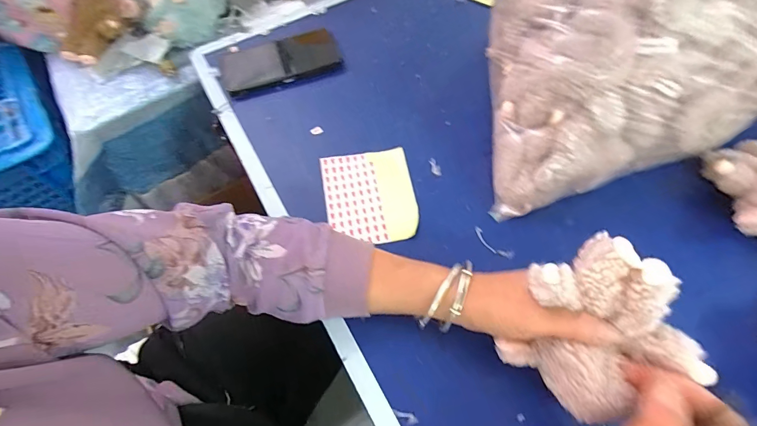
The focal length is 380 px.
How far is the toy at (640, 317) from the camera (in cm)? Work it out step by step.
Edge pixels: (498, 354), (681, 282)
Physical size parallel to the image plane ~ 14.9 cm
Apparent size = sqrt((681 - 498)**2 + (354 - 282)**2) = 197 px
Depth = focal length * physical size / apparent size = 380 * 14.9 / 197 = 28.7 cm
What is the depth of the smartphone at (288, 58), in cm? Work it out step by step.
Edge pixels: (219, 77), (338, 46)
Physical size parallel to the image plane ~ 17.6 cm
Apparent size = sqrt((338 - 219)**2 + (77 - 46)**2) = 123 px
Depth = focal length * physical size / apparent size = 380 * 17.6 / 123 = 54.4 cm
